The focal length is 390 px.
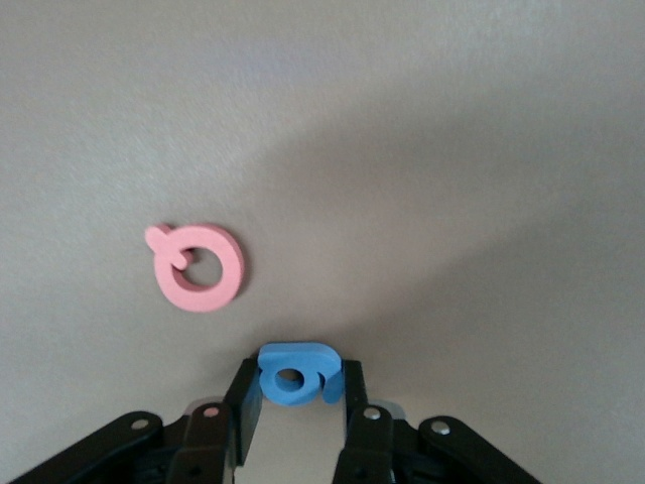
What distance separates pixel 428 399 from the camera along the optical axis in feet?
0.528

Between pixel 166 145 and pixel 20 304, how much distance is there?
88 mm

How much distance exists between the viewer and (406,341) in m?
0.156

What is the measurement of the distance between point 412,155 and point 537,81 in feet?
0.162

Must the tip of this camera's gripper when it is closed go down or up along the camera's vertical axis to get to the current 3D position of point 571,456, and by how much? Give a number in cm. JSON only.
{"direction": "down", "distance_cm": 2.8}

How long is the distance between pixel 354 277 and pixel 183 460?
0.084m

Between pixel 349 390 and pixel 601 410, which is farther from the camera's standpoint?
pixel 601 410

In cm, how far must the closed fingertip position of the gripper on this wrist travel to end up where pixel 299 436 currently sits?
1.8

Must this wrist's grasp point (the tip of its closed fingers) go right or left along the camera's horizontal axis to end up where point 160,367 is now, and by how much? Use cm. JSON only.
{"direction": "left", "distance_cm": 5.7}

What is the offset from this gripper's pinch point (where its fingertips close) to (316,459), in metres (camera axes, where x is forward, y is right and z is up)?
(0.003, 0.007, -0.030)

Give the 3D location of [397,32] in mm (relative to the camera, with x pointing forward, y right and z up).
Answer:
(132, 24, 72)

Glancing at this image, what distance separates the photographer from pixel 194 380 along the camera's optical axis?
16.0cm

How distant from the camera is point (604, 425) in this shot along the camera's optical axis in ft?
0.534

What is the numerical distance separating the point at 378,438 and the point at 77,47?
0.159 meters

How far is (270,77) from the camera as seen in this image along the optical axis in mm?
135

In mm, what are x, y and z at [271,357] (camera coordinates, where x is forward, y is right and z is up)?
(148, -20, -42)

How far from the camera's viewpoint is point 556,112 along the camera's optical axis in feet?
0.448

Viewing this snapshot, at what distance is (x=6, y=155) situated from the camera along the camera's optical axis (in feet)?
0.464

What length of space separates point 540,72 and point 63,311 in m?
0.199

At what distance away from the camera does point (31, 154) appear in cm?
14.1

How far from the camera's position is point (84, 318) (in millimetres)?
155

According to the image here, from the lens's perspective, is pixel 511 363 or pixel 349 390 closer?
pixel 349 390

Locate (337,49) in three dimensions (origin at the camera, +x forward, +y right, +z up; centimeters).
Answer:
(13.3, 0.4, 6.7)

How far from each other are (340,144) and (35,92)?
0.109 m
